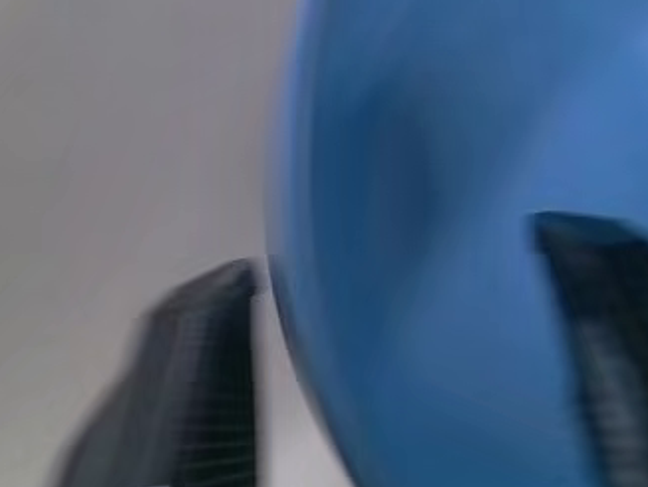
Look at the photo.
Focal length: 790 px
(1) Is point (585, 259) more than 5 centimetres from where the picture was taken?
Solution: Yes
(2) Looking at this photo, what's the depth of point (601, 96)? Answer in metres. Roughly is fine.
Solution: That's 0.14 metres.
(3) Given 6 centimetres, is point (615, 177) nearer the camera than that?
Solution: No
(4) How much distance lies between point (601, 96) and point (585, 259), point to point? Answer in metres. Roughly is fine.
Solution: They're about 0.07 metres apart.
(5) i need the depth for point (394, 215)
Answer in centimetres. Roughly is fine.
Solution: Depth: 13 centimetres.
